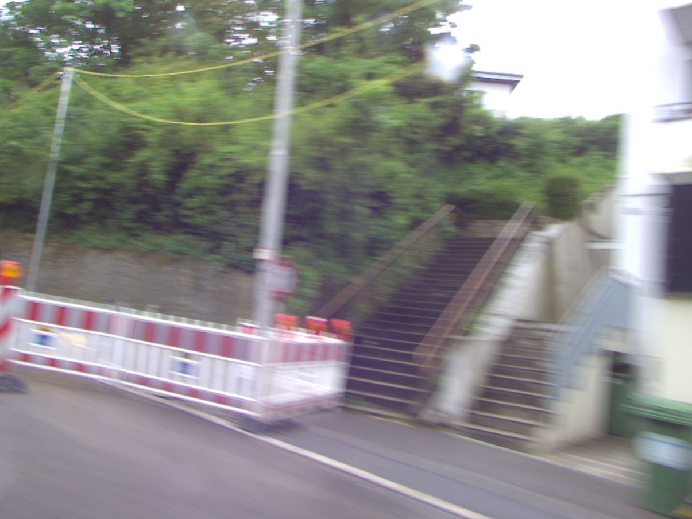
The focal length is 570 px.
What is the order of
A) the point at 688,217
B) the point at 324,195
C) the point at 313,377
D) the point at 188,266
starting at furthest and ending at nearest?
the point at 188,266 > the point at 324,195 > the point at 313,377 > the point at 688,217

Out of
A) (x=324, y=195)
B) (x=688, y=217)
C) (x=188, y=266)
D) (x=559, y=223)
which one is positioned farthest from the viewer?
(x=559, y=223)

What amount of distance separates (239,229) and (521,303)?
5771 millimetres

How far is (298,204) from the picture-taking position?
10.3 m

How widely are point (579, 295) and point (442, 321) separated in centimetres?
659

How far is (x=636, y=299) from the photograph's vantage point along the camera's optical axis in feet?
36.0

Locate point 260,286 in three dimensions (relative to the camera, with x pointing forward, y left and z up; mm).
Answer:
(9943, 1520, -469)

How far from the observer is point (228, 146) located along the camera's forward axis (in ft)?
36.7

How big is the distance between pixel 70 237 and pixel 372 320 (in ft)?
25.8

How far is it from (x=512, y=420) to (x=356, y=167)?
19.6ft

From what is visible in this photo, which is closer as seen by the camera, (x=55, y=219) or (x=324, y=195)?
(x=324, y=195)

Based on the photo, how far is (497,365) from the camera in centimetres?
918

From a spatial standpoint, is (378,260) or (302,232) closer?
(302,232)

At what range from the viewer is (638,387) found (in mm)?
10666

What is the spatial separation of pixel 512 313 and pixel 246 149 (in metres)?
5.83

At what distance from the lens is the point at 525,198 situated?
60.3 ft

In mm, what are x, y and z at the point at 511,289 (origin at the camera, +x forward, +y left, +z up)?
(12091, -3434, -622)

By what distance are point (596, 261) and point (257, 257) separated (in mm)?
11519

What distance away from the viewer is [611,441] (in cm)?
889

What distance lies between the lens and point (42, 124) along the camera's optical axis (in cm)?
1368

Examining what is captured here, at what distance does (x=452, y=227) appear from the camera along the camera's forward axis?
16.7 metres

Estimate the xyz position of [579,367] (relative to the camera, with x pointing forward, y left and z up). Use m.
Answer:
(8.49, -3.39, -1.52)

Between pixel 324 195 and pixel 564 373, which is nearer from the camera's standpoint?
pixel 564 373
